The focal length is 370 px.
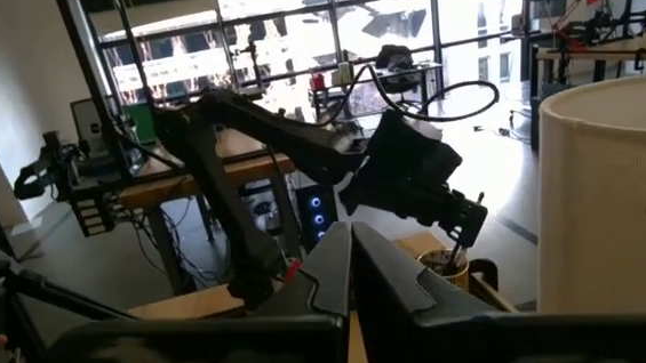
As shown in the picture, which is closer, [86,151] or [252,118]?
[252,118]

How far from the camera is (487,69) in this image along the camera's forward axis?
4.837 meters

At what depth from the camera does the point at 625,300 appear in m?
0.167

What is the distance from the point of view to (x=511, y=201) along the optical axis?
2674 millimetres

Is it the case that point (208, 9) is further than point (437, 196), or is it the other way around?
point (208, 9)

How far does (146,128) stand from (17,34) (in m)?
2.103

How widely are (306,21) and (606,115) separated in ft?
15.497

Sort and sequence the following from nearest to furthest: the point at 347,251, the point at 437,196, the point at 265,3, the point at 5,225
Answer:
the point at 347,251
the point at 437,196
the point at 5,225
the point at 265,3

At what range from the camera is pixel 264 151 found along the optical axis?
1752mm

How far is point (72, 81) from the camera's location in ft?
12.184

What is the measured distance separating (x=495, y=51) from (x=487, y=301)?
4.935 m

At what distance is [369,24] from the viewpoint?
4652mm

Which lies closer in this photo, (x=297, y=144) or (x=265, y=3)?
(x=297, y=144)

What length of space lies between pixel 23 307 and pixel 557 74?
430.3 centimetres

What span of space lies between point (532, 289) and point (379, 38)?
3.743 m

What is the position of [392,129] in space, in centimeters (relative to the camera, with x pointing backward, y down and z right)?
(-45.3, -6.4, 8.5)

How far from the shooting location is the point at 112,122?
1.602m

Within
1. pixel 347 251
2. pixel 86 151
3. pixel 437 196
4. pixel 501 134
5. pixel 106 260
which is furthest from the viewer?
pixel 501 134

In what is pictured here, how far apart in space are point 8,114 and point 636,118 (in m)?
4.423

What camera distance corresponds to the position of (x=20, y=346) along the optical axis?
561mm

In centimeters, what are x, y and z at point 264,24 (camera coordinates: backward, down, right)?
(-446.6, -190.9, -70.7)

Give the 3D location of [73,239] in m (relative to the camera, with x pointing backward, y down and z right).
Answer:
(-3.344, 0.526, -2.273)

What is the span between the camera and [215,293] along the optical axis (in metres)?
0.789
